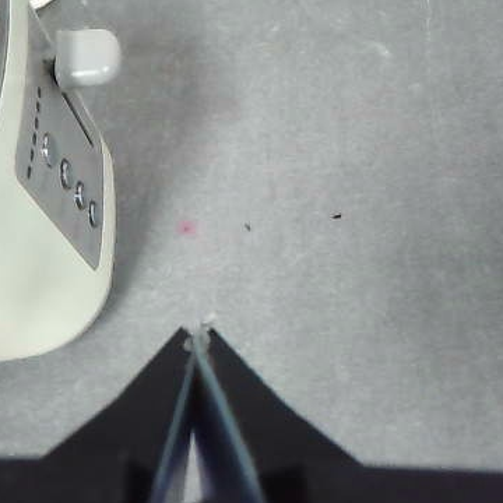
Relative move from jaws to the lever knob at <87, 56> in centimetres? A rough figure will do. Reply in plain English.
Move the gripper 5 cm to the left, 4 cm up and 17 cm forward.
